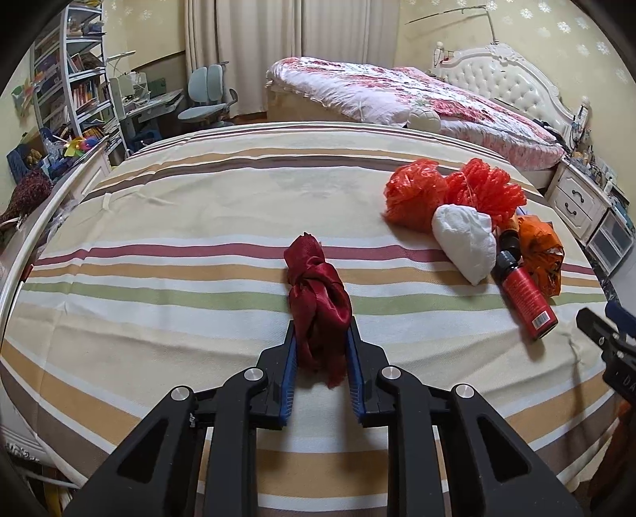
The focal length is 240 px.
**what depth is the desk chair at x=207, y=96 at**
168.6 centimetres.

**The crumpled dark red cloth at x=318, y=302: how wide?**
2.7 centimetres.

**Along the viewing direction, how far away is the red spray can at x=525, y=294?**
12.3 centimetres.

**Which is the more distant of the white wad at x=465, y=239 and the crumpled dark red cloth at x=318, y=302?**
The white wad.

